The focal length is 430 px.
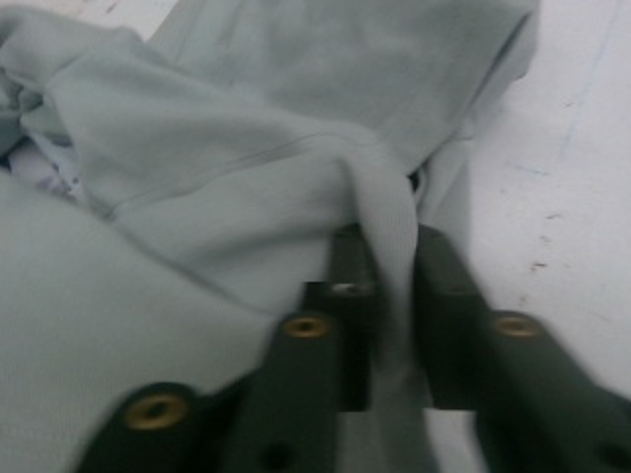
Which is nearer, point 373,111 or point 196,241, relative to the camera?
point 196,241

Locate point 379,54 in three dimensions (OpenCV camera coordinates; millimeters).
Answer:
(24, -68, 159)

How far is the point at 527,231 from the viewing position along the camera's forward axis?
0.13 metres

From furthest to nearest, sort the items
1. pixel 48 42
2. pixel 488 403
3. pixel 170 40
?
pixel 170 40
pixel 48 42
pixel 488 403

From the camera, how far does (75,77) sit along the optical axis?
0.17 m

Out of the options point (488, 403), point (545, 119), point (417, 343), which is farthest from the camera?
point (545, 119)

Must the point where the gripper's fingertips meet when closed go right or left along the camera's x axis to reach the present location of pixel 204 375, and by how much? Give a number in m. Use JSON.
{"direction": "left", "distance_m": 0.044}

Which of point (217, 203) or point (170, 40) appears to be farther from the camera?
point (170, 40)

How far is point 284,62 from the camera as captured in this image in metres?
0.17

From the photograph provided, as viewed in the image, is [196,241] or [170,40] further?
[170,40]

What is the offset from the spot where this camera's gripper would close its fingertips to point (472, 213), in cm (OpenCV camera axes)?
(3.2, -1.3, 1.9)

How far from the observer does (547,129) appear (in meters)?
0.14

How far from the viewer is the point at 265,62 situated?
17.8 centimetres

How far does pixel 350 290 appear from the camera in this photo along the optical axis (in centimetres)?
7.9

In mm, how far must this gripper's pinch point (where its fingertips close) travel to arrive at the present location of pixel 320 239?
20

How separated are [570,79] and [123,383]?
17.7 centimetres

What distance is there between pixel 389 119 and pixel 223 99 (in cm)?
6.4

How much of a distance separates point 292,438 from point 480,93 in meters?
0.13

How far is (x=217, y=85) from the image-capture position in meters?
0.18

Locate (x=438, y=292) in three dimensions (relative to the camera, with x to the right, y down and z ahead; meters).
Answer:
(0.022, 0.010, 0.076)

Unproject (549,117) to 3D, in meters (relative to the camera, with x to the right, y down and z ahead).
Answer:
(0.083, -0.042, 0.146)

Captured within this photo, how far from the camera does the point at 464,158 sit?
0.442 feet

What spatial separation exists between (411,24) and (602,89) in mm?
73

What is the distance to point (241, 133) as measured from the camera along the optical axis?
146mm

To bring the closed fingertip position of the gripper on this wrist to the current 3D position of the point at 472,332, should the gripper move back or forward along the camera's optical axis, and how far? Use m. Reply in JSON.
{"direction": "back", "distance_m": 0.040}

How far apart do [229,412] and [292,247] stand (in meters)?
0.07

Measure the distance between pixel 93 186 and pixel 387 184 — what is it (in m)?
0.11
